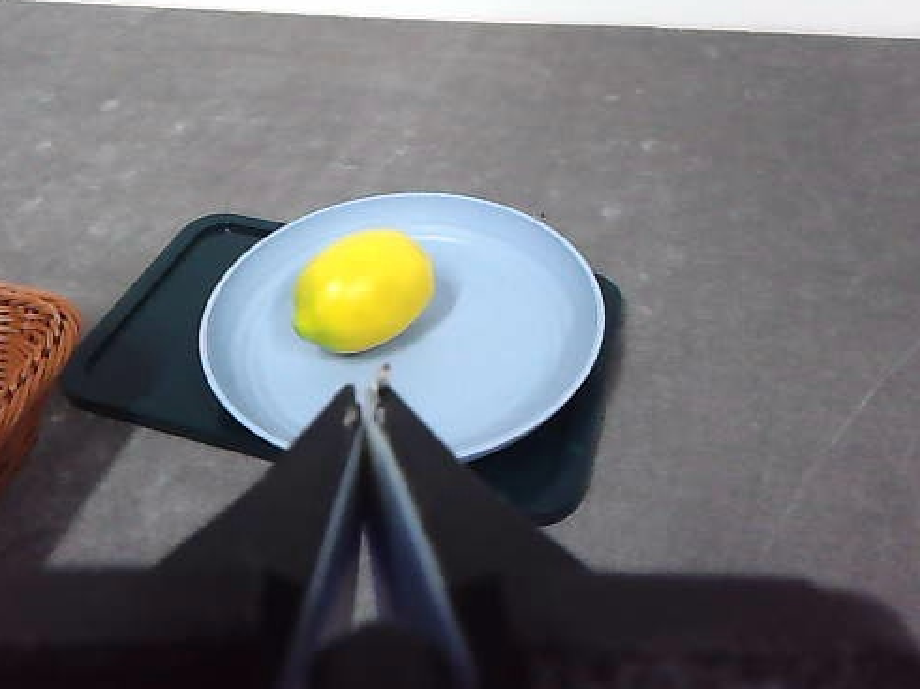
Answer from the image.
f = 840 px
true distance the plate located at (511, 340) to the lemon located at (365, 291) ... 8 cm
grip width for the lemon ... 7 cm
